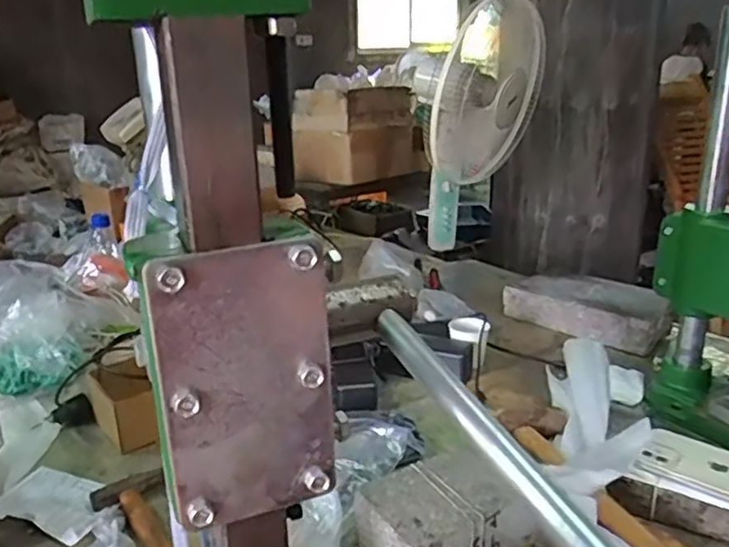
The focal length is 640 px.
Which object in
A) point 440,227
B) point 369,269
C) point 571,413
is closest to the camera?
point 571,413

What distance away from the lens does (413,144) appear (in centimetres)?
209.2

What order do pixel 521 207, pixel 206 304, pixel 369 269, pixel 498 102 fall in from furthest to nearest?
pixel 521 207 > pixel 498 102 > pixel 369 269 > pixel 206 304

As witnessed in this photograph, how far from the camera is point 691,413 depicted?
77.3cm

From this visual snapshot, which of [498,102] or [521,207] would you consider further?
[521,207]

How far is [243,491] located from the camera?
294 millimetres

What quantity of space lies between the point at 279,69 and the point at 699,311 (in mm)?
690

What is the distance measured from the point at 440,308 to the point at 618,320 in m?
0.27

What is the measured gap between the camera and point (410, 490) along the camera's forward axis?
0.61m

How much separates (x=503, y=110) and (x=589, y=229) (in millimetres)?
783

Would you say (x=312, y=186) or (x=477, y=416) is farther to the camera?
(x=312, y=186)

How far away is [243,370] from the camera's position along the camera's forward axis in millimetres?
277

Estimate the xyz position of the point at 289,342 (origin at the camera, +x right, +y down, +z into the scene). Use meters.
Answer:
(-0.033, 0.031, 0.284)

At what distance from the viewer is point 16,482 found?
27.66 inches

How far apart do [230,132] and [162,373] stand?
10.4 centimetres

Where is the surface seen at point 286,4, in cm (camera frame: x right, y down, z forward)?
(-3.0, -10.4, 24.7)

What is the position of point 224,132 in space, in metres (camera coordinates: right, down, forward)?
(-0.055, -0.055, 0.251)

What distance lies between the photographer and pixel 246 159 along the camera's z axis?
0.26m

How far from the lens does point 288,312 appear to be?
0.28 m

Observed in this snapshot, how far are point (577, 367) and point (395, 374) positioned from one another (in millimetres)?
264

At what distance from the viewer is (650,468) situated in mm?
662

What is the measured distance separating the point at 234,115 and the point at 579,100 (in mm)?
1784

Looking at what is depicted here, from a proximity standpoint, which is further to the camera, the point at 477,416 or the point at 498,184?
the point at 498,184
